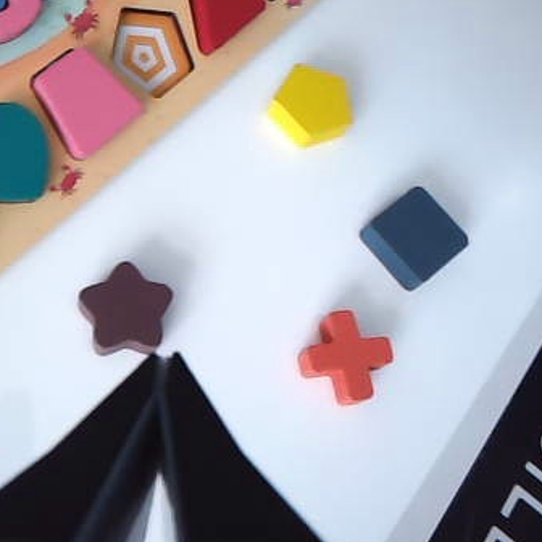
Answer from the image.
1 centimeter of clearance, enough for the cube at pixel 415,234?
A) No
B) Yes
A
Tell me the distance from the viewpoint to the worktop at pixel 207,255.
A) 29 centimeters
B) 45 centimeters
A
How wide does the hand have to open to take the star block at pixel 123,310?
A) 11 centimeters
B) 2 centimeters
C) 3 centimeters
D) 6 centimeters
C
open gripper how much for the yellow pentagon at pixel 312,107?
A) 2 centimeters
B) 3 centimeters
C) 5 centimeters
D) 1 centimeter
B
